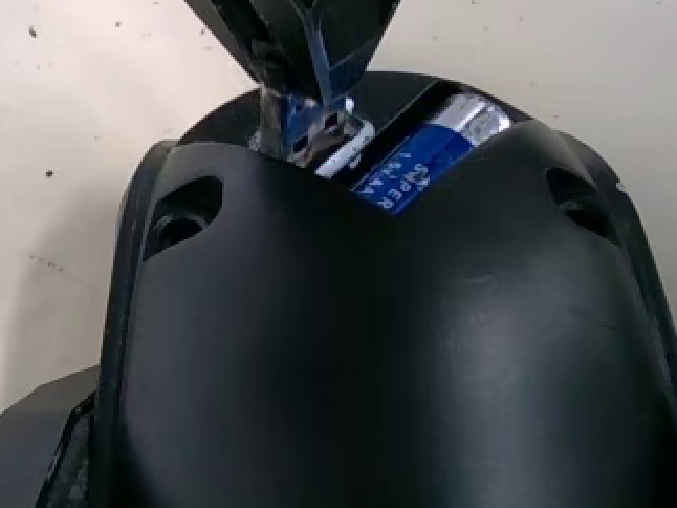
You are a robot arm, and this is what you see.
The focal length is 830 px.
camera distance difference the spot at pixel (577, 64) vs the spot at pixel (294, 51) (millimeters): 53
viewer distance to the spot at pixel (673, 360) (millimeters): 87
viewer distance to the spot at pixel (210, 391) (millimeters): 73
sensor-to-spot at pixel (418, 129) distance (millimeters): 99
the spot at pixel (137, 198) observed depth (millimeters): 92
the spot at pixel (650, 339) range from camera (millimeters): 85
